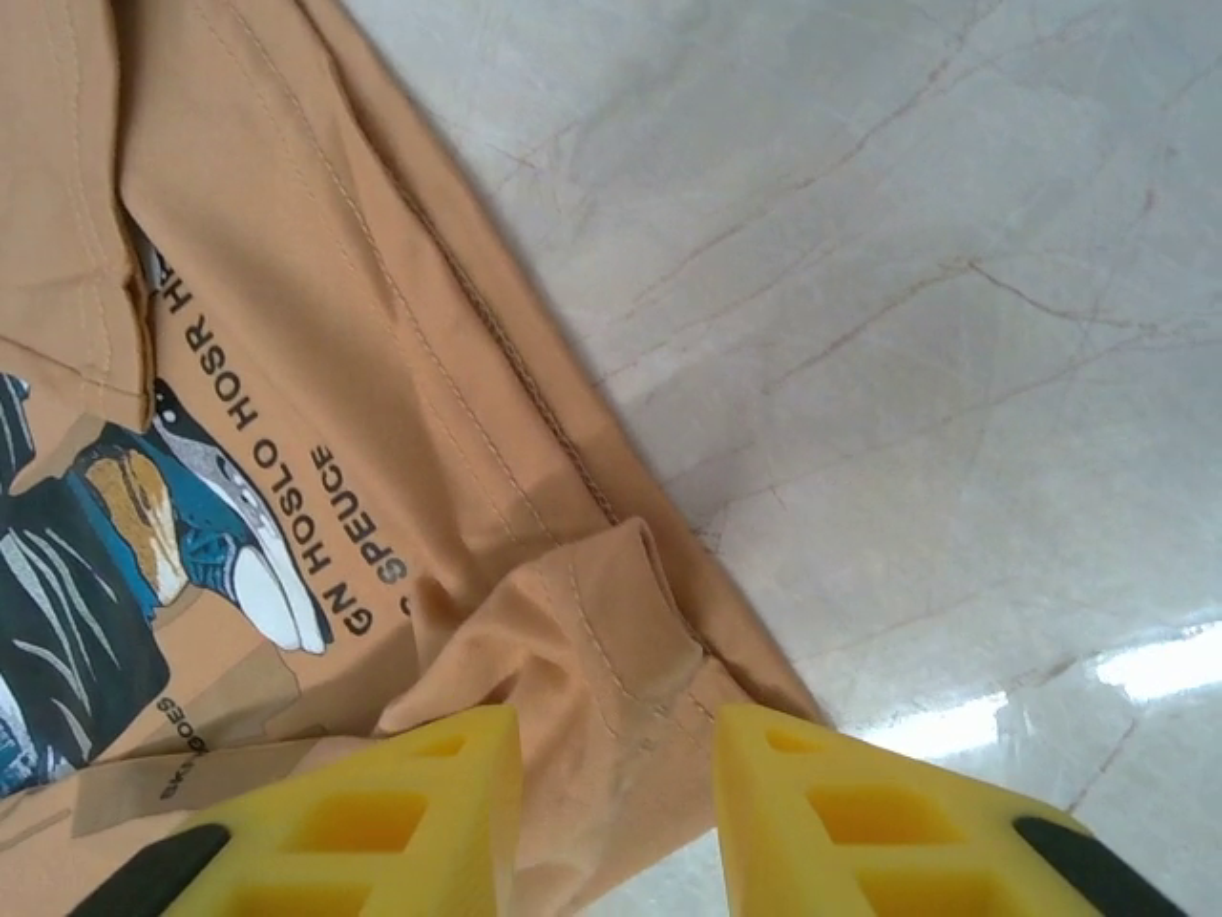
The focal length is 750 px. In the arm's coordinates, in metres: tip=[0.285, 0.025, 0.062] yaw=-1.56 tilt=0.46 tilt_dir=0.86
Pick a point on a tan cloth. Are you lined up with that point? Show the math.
Tan cloth: pixel (379, 459)
Where the gripper would land: (709, 604)
Error right in the image ≈ -0.067 m
Error up in the image ≈ 0.026 m
Image right, in the arm's axes = (cos(yaw), sin(yaw)) = (cos(-1.56), sin(-1.56)) = (0.011, -1.000)
Image up, in the arm's axes = (-sin(yaw), cos(yaw)) = (1.000, 0.011)
Move = error right × image right + error up × image up = -0.067 × (0.011, -1.000) + 0.026 × (1.000, 0.011) = (0.025, 0.067) m
New position = tip + move = (0.285, 0.025) + (0.025, 0.067) = (0.310, 0.092) m
Length of the move = √(0.025² + 0.067²) = 0.072 m
Lined up (within 0.02 m)? 0.072 ≥ 0.02, so no
